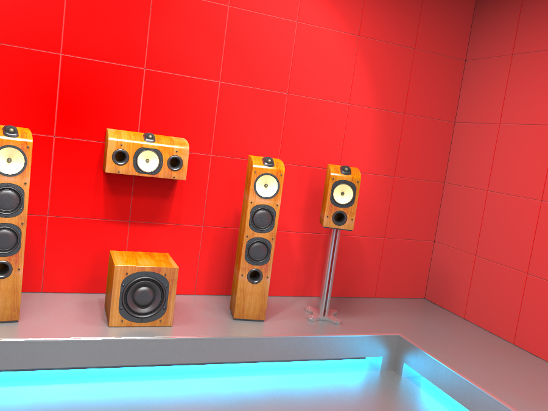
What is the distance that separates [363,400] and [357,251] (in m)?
1.40

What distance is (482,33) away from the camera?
165 inches

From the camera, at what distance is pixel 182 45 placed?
11.6 ft

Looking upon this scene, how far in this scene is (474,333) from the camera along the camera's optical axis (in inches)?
150

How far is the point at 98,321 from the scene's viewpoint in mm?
3120

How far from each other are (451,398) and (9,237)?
8.88 feet

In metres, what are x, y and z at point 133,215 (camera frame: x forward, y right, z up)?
(3.61, -0.93, -0.07)

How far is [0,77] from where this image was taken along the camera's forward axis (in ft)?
10.5

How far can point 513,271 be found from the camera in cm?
372

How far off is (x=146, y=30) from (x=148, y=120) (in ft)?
1.87

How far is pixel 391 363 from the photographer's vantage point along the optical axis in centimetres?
358

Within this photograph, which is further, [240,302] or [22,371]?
[240,302]

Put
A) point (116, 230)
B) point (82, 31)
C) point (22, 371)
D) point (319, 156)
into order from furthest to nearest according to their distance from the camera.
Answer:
1. point (319, 156)
2. point (116, 230)
3. point (82, 31)
4. point (22, 371)

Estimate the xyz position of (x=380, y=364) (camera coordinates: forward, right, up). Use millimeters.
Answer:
(3564, 705, -1054)

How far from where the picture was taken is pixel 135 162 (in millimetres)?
3330

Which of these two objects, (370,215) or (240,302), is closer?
(240,302)

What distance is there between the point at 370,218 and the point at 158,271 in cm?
186

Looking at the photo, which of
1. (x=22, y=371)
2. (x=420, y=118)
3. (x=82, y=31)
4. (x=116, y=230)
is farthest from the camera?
(x=420, y=118)

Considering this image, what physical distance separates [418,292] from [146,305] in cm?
243

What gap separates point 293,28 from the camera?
380 cm

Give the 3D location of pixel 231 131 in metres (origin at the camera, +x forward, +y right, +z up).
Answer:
(3.75, -0.30, 0.51)

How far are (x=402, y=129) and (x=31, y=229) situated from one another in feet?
9.07
